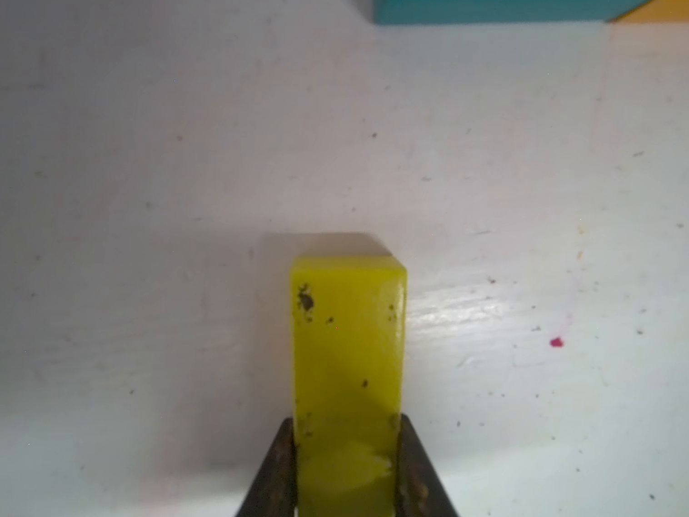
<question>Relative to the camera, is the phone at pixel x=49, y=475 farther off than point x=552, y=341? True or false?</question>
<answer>I don't see a phone.</answer>
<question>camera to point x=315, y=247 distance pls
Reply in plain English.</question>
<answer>Its depth is about 3.2in.</answer>
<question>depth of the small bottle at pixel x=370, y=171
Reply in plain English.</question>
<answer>No small bottle in view, so I can't say.</answer>
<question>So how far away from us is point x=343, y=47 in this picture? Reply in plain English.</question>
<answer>Approximately 2.8in.</answer>
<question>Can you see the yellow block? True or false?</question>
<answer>true</answer>
